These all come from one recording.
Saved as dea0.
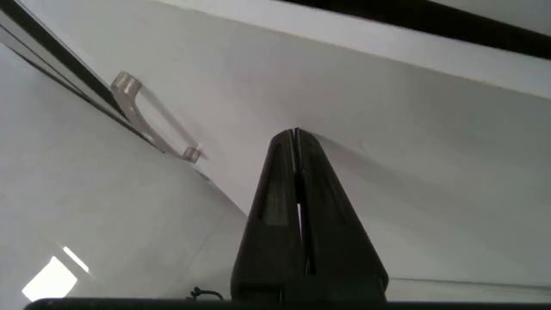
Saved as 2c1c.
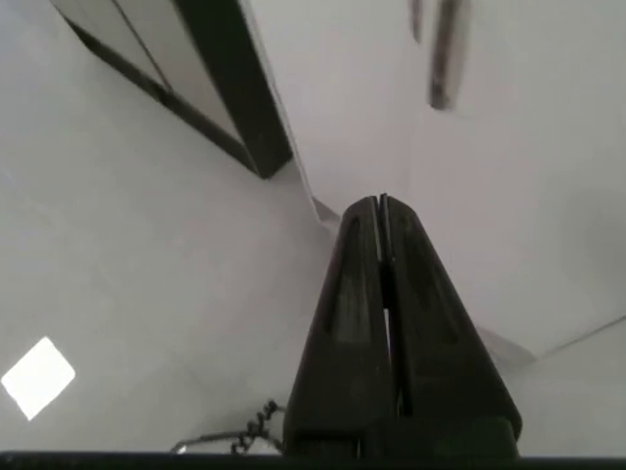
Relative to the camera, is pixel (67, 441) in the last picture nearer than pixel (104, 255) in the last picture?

yes

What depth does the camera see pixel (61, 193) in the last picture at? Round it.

about 115 cm

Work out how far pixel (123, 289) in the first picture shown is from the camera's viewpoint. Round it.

about 78 cm

